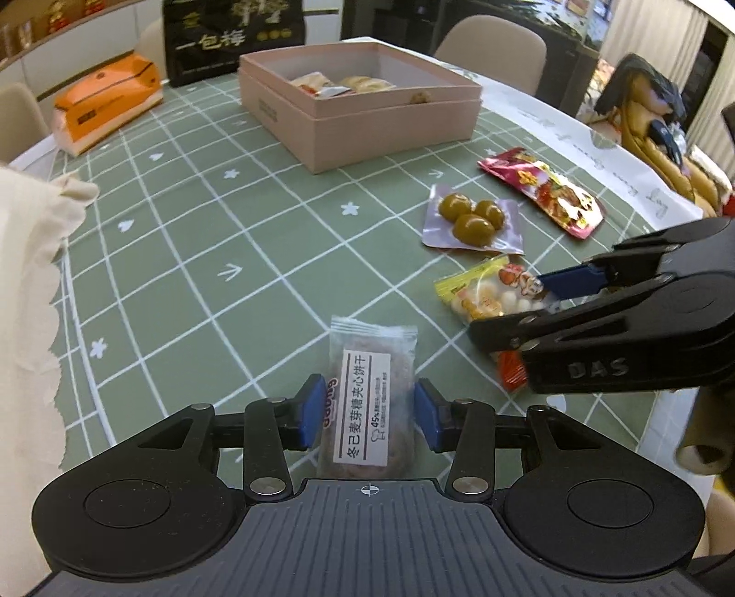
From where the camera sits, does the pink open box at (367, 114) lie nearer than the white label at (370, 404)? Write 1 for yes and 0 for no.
0
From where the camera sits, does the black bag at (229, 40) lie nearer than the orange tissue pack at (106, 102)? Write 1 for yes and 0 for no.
0
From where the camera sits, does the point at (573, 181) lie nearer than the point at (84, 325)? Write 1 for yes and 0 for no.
0
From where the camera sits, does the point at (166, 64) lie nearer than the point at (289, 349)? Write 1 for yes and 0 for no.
0
